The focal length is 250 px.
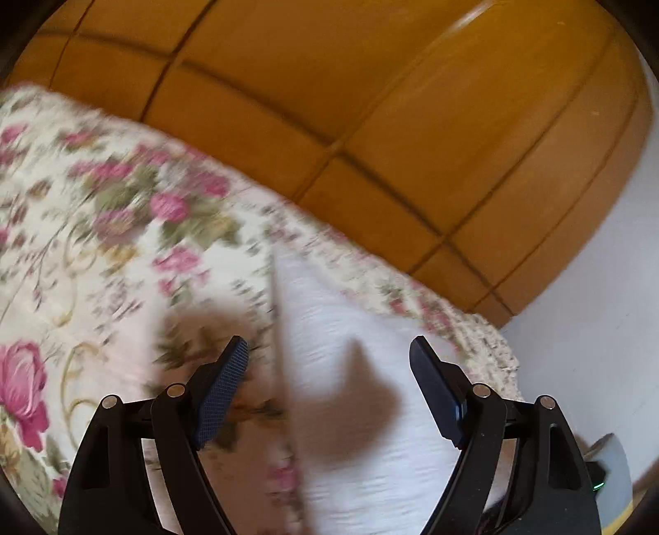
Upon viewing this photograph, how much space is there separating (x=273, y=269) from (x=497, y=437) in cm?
28.0

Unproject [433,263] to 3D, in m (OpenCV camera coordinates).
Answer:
(0.307, -0.034, 0.703)

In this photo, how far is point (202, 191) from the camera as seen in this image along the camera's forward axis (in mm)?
310

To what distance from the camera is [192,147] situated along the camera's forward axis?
1.391 ft

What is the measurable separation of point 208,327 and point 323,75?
0.466 metres

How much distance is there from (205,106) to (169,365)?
1.561 ft

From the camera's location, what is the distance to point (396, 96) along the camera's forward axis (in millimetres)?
410

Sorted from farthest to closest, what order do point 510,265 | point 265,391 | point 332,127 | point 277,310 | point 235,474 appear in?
1. point 510,265
2. point 332,127
3. point 277,310
4. point 265,391
5. point 235,474

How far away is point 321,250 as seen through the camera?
16.55 inches

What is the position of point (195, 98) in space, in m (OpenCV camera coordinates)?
(-0.265, -0.349, 0.358)

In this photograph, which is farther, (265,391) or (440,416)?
(265,391)

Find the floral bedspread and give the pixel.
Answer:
(103, 247)

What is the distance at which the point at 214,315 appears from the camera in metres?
0.208

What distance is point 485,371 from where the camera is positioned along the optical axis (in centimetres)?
57.1

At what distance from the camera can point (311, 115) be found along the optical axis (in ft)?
1.399

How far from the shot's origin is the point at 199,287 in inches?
8.59

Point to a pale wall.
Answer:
(597, 308)

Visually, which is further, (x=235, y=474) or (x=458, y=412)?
(x=235, y=474)

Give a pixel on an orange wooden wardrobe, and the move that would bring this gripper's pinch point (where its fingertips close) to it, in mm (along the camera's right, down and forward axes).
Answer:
[370, 103], offset (84, -377, 286)

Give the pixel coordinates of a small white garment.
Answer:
(350, 370)

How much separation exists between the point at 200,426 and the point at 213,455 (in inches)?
3.88
